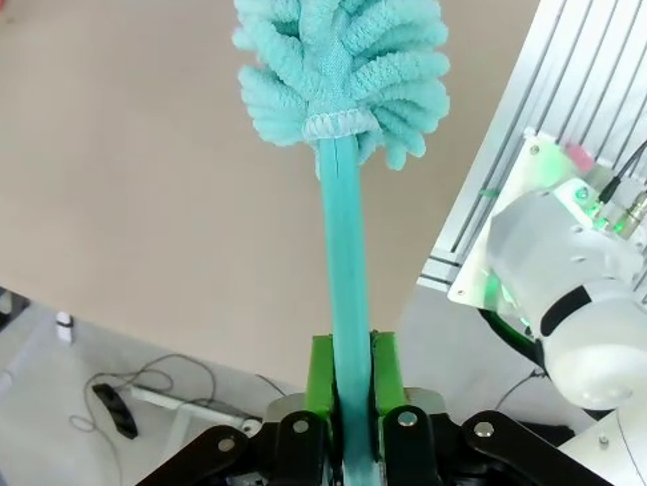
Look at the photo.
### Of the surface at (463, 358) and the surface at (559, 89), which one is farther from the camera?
The surface at (463, 358)

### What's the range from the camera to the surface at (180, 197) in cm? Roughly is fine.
~42 centimetres

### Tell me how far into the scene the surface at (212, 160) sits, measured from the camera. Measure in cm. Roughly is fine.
~40 centimetres

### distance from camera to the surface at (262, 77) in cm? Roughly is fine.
~11 centimetres

